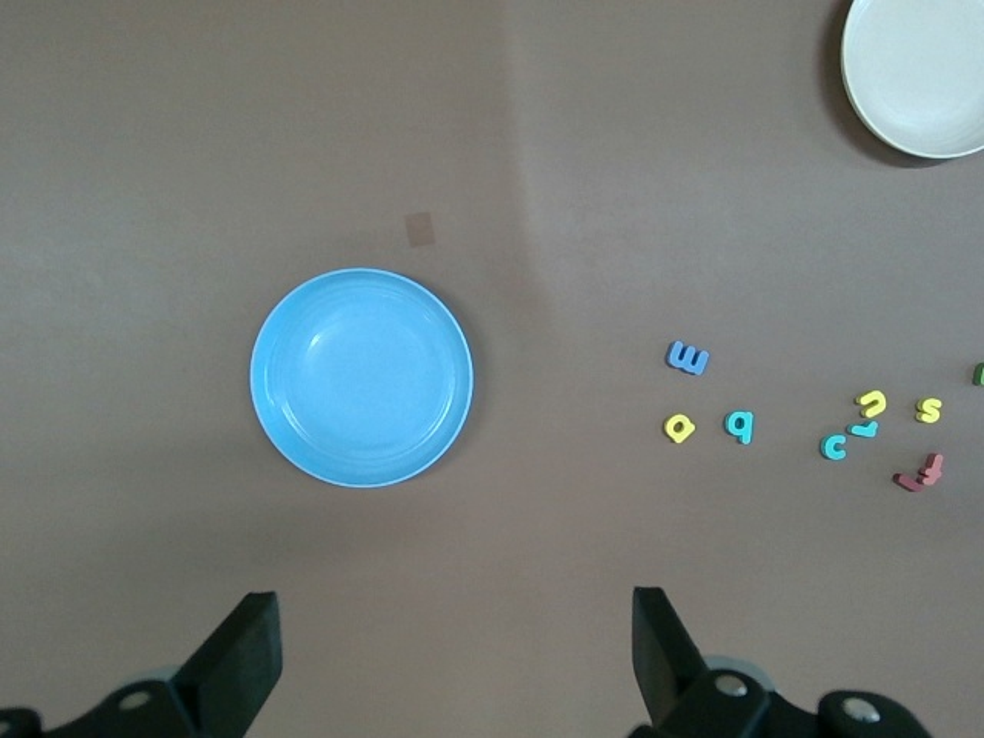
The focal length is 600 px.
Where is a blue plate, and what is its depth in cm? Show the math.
Pixel: (360, 377)
Edges: (283, 299), (440, 457)
Span in the image = √((440 − 283)² + (457 − 299)²) = 223 px
Real span ≈ 19.9 cm
Distance from the camera = focal length × real span ÷ span in the image = 600 × 19.9 ÷ 223 = 53.5 cm
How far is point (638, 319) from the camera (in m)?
0.57
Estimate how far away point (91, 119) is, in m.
0.52
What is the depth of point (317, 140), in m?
0.54
